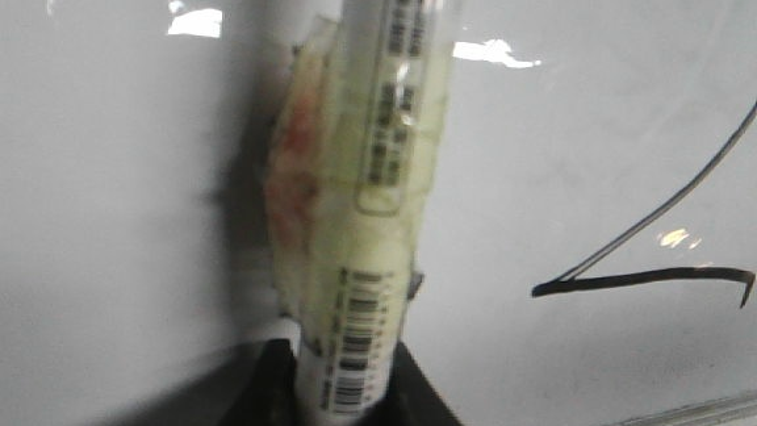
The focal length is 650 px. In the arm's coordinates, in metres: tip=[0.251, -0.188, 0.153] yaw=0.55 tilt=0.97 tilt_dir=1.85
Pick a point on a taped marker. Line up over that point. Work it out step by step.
Taped marker: at (379, 166)
Where the gripper would land: (334, 388)
Offset right in the image ≈ -0.019 m (measured in the arm's xy plane; from this camera angle, the point appears right of the landing spot)
Offset up in the image ≈ 0.008 m
Image right, in the arm's axes = (cos(yaw), sin(yaw)) = (cos(0.55), sin(0.55)) = (0.853, 0.523)
Image up, in the arm's axes = (-sin(yaw), cos(yaw)) = (-0.523, 0.853)
Move = offset right × image right + offset up × image up = -0.019 × (0.853, 0.523) + 0.008 × (-0.523, 0.853) = (-0.020, -0.003) m
New position = tip + move = (0.251, -0.188) + (-0.020, -0.003) = (0.231, -0.191) m
Distance to move = √((-0.020)² + (-0.003)²) = 0.02022 m
Lined up to begin with (within 0.02 m)? 0.02022 ≥ 0.02, so no
